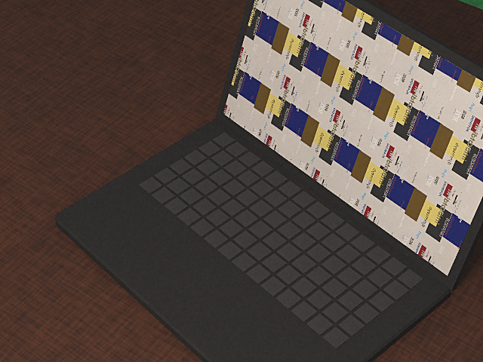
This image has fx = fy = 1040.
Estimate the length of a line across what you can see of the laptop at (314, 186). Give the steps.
True span: about 33.4 cm
Endpoints: (178, 339), (442, 43)
Span in the image = sqrt((442 - 178)^2 + (339 - 43)^2) = 397 px
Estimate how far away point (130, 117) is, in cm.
109.2
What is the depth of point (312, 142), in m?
0.987
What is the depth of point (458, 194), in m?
0.884
